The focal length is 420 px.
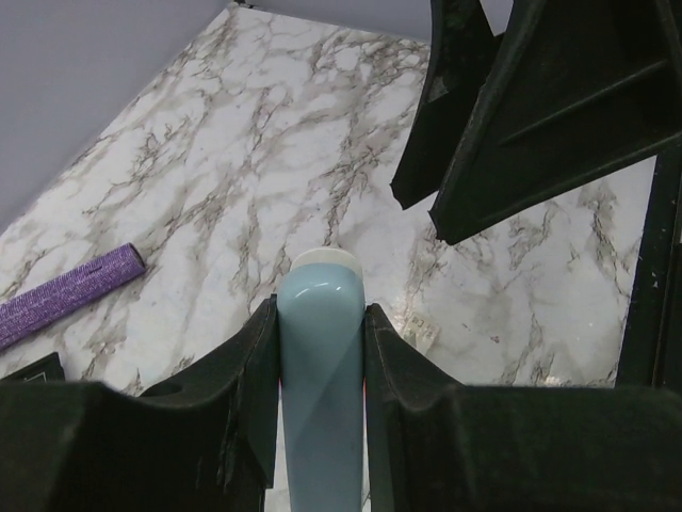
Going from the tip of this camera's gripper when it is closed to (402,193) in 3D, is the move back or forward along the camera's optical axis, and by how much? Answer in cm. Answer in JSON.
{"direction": "forward", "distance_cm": 6.4}

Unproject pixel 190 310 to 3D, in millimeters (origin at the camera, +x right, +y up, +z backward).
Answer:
(-165, -54, -448)

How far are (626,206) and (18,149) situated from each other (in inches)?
28.74

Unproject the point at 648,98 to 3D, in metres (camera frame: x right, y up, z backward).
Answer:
(0.093, 0.049, -0.125)

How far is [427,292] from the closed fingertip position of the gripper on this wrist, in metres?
0.300

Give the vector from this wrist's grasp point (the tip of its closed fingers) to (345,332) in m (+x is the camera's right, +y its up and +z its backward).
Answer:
(0.007, -0.003, 0.022)

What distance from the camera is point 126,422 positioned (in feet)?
0.136

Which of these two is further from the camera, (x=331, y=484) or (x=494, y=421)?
(x=331, y=484)

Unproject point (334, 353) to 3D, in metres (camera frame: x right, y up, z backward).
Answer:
(-0.003, -0.029, -0.129)

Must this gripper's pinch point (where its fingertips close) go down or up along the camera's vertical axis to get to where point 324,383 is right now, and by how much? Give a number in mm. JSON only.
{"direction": "down", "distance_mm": 20}

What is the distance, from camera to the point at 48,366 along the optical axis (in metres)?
0.409

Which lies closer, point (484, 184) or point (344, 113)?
point (484, 184)

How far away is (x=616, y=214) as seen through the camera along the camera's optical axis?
0.458 metres

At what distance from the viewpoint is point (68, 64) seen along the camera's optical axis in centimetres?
53.7

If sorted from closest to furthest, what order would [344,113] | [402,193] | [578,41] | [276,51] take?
[578,41] → [402,193] → [344,113] → [276,51]

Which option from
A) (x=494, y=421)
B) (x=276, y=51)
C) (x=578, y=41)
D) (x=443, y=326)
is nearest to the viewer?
(x=494, y=421)

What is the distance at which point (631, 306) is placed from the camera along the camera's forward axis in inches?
16.06

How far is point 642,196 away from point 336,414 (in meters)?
0.489

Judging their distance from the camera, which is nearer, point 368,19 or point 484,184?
point 484,184

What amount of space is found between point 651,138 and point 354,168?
1.359 ft

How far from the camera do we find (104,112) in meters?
0.605

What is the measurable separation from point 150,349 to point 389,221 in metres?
0.292

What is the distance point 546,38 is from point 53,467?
14.5 cm

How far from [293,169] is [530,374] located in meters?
0.358

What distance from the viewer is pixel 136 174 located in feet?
1.824

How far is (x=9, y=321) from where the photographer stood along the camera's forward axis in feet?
1.381

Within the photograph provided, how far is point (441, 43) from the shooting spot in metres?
0.188
